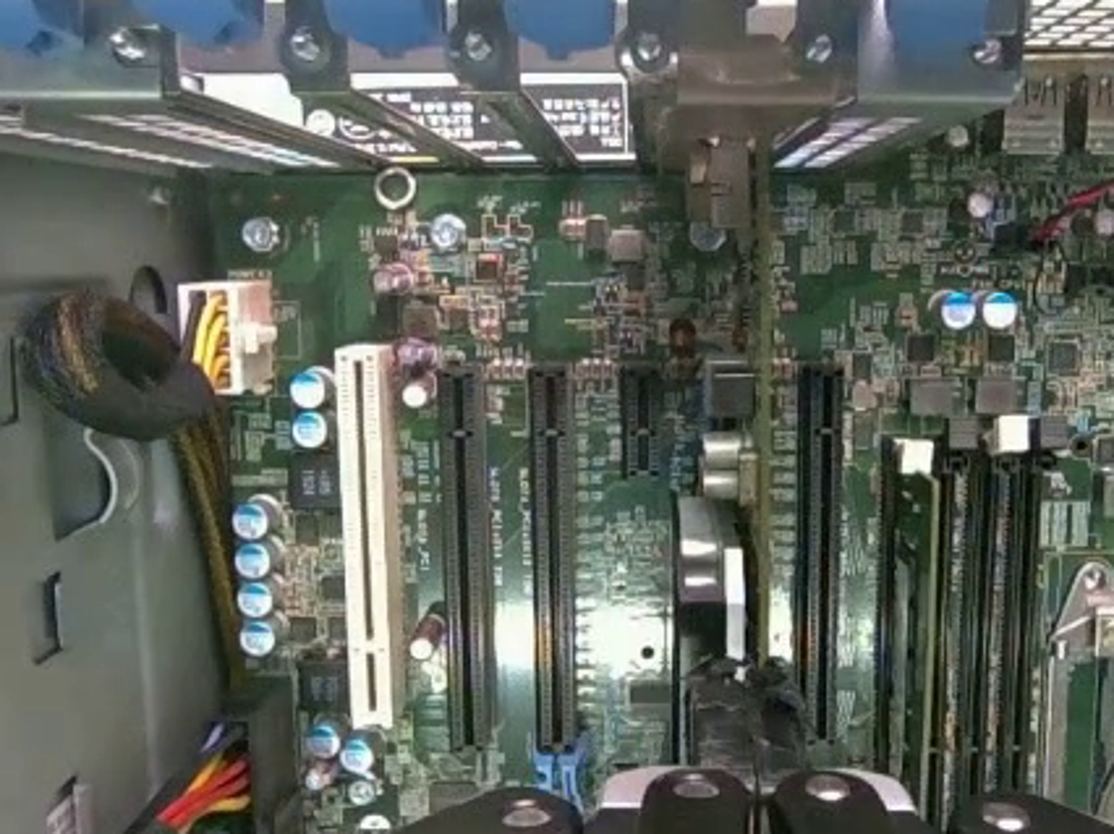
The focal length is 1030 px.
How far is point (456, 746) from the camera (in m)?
0.243
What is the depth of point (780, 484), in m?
0.239
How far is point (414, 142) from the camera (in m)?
0.185
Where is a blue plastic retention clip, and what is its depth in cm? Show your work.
Position in the image: (380, 3)
Edges: (325, 9), (443, 9)
Size in the image = 443 - 325 = 118 px
Real size ~ 1.2 cm
Distance = focal length * real size / size in the image = 1030 * 1.2 / 118 = 10.5 cm
